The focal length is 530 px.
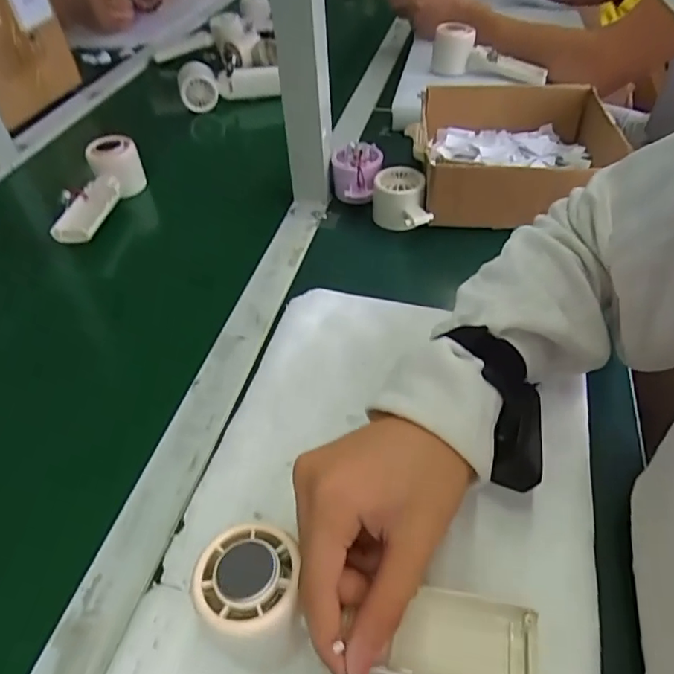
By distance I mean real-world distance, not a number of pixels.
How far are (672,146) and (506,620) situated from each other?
275 mm

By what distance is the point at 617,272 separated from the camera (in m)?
0.32

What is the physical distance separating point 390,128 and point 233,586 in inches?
24.32

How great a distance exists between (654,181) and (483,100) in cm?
40.1

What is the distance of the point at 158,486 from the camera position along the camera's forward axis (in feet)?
1.20

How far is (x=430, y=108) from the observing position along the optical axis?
2.162ft

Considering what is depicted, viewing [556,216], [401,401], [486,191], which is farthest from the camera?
[486,191]

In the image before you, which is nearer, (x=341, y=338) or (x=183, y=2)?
(x=341, y=338)

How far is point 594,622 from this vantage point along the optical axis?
0.949 feet

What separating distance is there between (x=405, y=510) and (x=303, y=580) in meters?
0.06

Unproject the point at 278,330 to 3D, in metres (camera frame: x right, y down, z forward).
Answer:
(-0.051, -0.005, 0.459)

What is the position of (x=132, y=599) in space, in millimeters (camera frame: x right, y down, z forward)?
(-123, 158, 318)

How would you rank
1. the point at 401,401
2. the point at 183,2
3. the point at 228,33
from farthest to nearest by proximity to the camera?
the point at 183,2 > the point at 228,33 > the point at 401,401

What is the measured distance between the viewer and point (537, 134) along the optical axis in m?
0.63

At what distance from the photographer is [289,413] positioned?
39.5 cm

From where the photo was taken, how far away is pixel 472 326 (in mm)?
317

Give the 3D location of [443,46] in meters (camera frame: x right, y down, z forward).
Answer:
(0.151, -0.410, 0.747)

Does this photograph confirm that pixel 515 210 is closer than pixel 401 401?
No

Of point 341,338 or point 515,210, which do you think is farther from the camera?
point 515,210

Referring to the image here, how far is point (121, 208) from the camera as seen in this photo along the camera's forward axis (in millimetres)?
659

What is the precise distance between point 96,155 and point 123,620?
498mm

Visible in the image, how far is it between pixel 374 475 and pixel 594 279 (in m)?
0.21

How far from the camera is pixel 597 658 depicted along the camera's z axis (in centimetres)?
27.9
